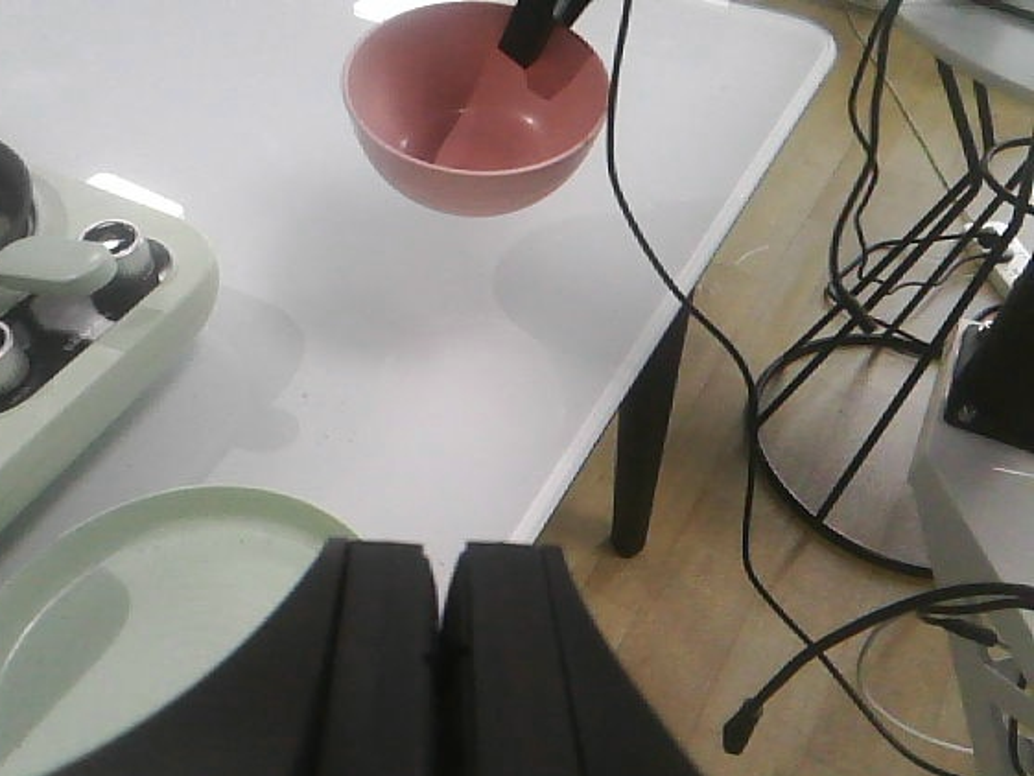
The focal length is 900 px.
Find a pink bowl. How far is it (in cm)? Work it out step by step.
Position in the image: (470, 133)
Edges: (347, 108), (605, 108)
Span in pixels = 605 - 347 = 258 px
Physical span: about 12.9 cm
Depth = focal length * physical span / span in pixels = 900 * 12.9 / 258 = 45.0 cm
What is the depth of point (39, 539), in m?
0.424
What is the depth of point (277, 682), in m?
0.081
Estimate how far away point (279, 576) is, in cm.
40.4
